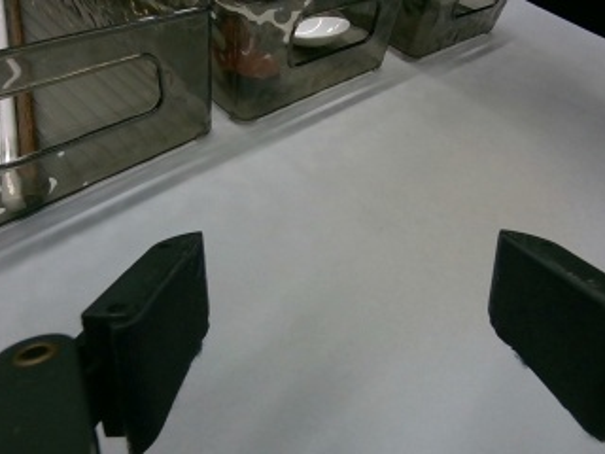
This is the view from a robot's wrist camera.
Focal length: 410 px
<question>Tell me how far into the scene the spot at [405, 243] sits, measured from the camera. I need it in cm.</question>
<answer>22.2 cm.</answer>
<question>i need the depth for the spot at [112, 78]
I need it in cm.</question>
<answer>21.5 cm.</answer>
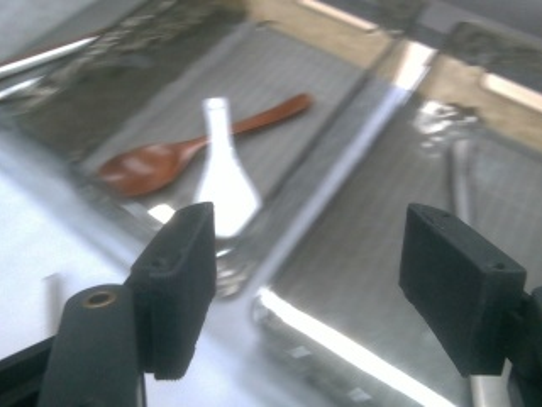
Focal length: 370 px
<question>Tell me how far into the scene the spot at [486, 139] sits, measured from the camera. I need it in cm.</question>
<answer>30.3 cm.</answer>
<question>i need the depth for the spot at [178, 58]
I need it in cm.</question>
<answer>34.3 cm.</answer>
